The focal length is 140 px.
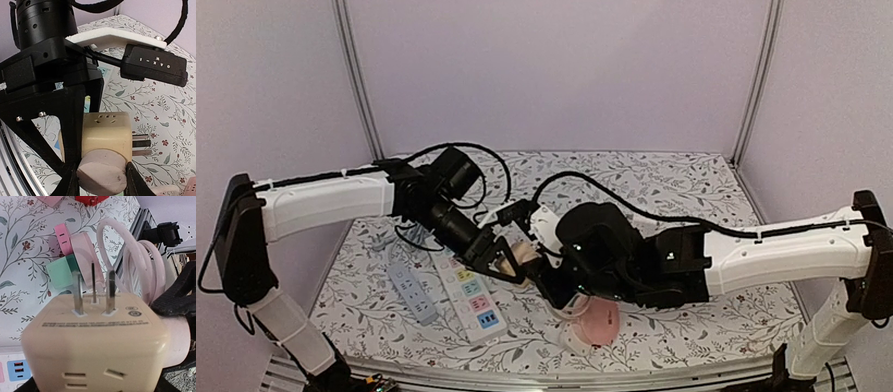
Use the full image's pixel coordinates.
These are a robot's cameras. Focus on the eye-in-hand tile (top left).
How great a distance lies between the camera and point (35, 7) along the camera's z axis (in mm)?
88

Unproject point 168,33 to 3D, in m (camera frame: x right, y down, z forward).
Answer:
(0.330, -0.302, 0.545)

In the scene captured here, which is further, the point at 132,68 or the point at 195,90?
the point at 195,90

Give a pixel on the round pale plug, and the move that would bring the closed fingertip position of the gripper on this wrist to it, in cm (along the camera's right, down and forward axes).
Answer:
(101, 175), offset (0.0, -0.2, -1.3)

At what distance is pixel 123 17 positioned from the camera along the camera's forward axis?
653mm

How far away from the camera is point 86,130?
0.101 meters

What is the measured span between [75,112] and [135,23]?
27.65 inches

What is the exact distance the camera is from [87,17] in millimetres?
626

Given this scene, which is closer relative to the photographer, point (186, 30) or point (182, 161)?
point (182, 161)

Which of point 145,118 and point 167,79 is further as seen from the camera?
point 145,118

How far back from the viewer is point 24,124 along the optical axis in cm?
9.2

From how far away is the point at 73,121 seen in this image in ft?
0.265

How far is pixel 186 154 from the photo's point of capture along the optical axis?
0.277 meters

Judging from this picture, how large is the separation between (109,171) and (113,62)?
0.078 meters

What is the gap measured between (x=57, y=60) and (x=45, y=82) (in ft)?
0.058

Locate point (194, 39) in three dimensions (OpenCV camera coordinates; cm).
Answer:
(41.1, -24.7, 45.6)

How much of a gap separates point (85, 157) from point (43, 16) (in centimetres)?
11.0

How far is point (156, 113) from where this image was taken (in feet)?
1.113
